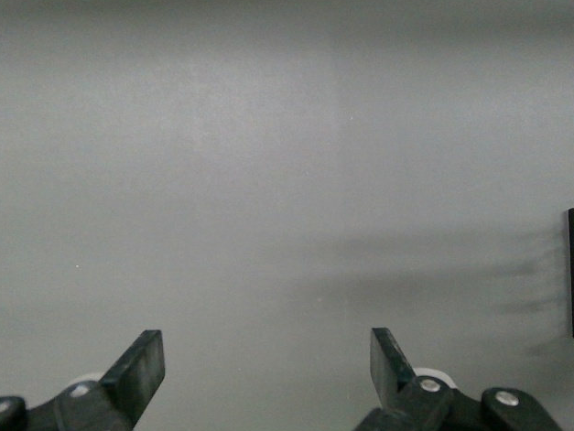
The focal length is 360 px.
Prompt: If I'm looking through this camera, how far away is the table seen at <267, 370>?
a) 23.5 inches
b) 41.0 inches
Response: a) 23.5 inches

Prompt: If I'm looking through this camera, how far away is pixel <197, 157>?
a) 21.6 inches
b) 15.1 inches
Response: a) 21.6 inches

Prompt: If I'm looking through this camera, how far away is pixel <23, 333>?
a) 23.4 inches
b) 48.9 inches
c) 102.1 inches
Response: a) 23.4 inches

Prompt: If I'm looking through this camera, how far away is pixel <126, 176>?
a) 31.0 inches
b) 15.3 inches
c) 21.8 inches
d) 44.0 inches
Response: c) 21.8 inches

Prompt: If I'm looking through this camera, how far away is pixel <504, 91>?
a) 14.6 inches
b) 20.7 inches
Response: b) 20.7 inches

